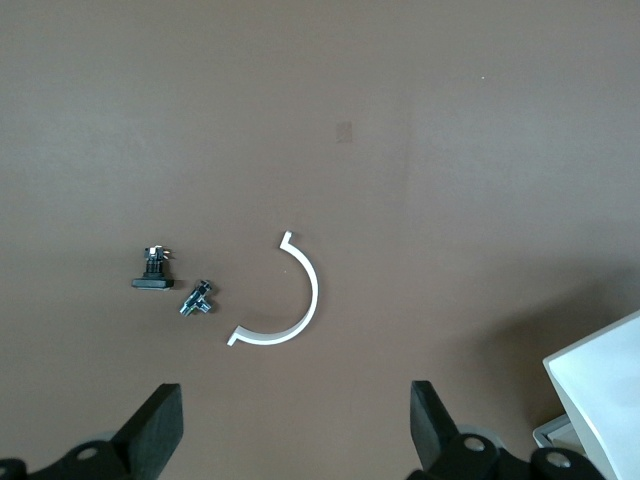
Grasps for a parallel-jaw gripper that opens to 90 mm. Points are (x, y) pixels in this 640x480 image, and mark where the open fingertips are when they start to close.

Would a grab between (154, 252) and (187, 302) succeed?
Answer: No

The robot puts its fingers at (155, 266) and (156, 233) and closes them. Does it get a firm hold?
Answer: No

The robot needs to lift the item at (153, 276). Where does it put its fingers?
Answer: [[145, 241], [165, 296]]

